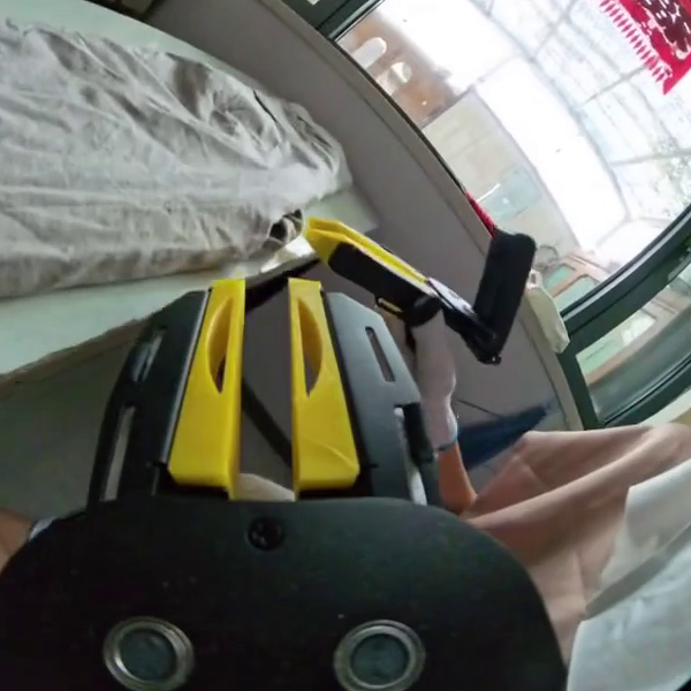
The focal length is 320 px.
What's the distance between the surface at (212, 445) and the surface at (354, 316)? ~59 mm
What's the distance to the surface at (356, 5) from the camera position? ~738 mm
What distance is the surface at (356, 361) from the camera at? ~91 mm
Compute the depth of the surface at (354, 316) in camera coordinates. ~104 mm
